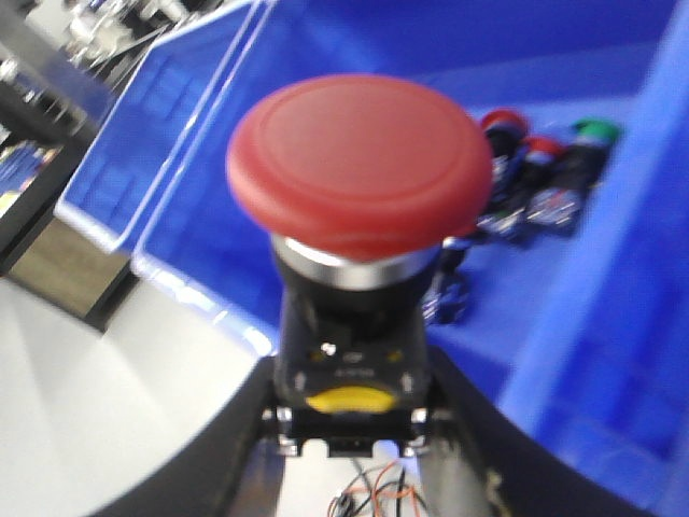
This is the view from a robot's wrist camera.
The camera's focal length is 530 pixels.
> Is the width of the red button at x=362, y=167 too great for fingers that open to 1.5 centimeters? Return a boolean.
true
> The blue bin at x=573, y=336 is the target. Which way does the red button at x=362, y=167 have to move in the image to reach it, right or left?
right
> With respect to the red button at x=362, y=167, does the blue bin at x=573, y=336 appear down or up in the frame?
down
